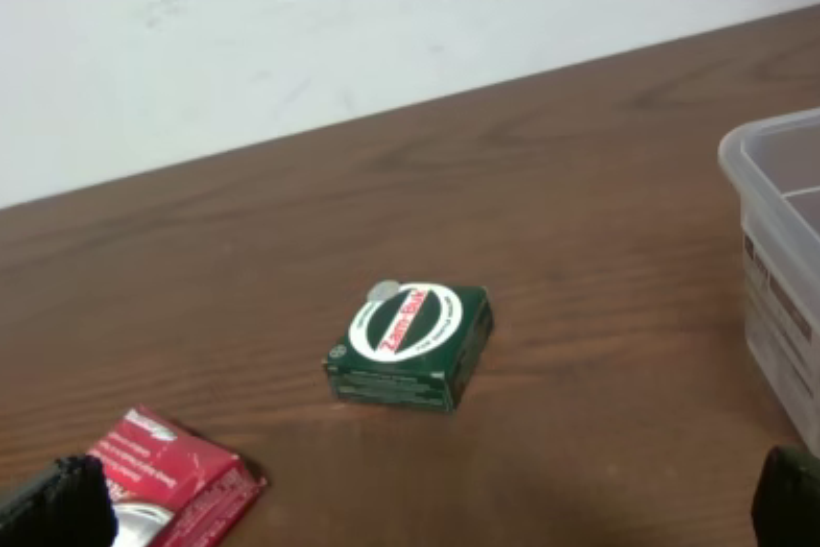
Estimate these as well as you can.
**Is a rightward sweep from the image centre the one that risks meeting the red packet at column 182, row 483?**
No.

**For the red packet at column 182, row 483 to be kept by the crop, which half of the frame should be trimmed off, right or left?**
Right.

